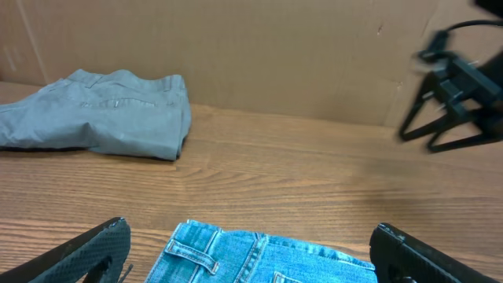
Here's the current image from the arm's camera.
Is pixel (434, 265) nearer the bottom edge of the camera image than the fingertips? Yes.
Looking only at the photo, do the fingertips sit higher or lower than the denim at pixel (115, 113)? The fingertips are lower in the photo.
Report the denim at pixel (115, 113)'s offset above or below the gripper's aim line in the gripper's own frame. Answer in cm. The up/down move of the end effector in its own frame that lines it up with the denim at pixel (115, 113) is 7.2 cm down.
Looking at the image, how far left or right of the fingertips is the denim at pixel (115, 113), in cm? Relative to the jaws, the side-to-side position of the denim at pixel (115, 113) is 22.9 cm to the left.
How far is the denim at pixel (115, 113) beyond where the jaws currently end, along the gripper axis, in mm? The along-axis distance from the fingertips to the denim at pixel (115, 113) works out to 331 mm.
